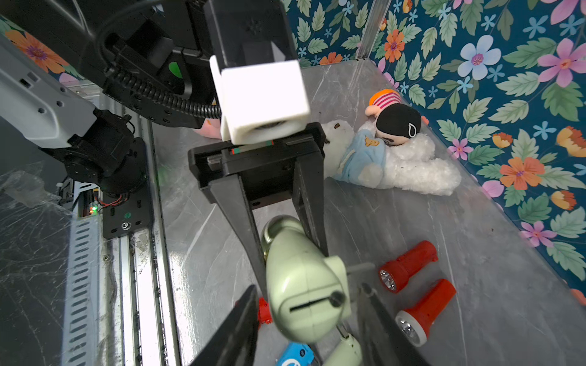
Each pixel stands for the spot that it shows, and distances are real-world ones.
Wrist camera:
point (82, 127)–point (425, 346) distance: 598 mm.
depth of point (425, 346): 342 mm.
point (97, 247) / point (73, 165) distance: 147 mm.
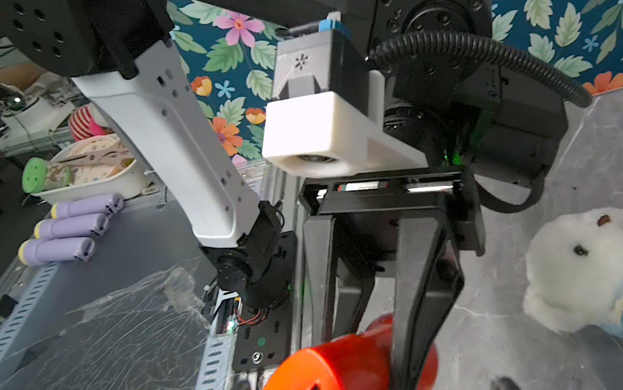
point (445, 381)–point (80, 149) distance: 908 mm.
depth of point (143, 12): 297 mm.
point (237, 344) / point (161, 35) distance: 353 mm.
